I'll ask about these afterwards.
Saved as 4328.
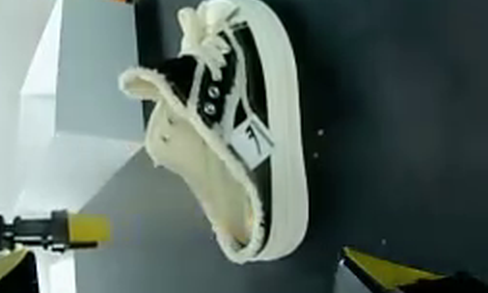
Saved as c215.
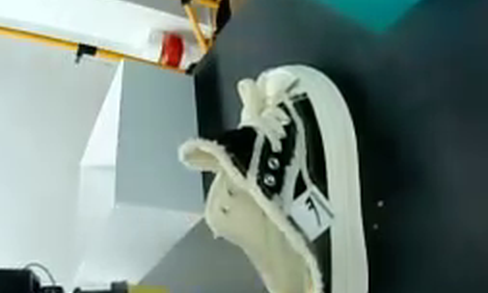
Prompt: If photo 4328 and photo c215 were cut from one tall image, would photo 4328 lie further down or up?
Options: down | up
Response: down

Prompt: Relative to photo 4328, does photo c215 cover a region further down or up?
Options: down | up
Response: up

